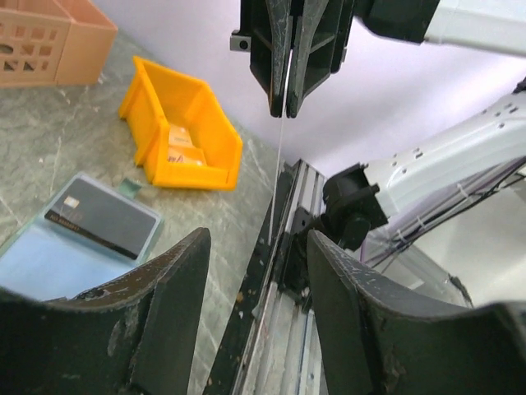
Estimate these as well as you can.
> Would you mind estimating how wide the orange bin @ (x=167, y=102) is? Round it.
17 centimeters
